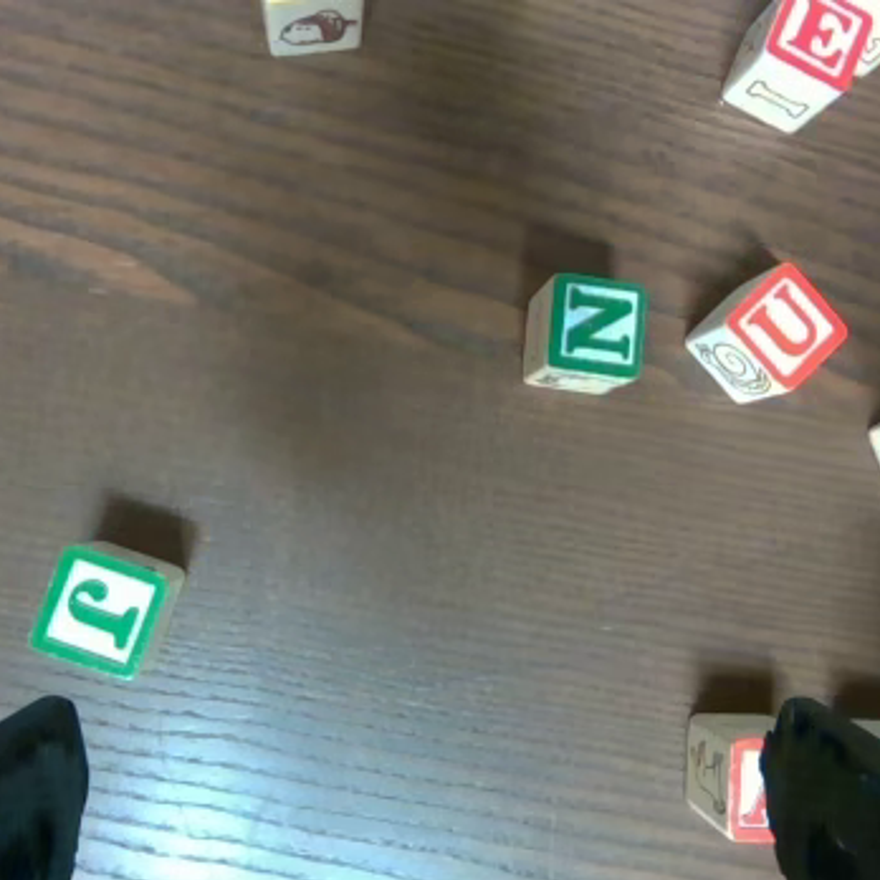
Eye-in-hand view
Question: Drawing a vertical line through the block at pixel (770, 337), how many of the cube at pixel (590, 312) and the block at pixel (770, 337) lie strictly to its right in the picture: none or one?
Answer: none

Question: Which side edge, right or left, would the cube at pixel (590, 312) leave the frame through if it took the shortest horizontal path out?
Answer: right

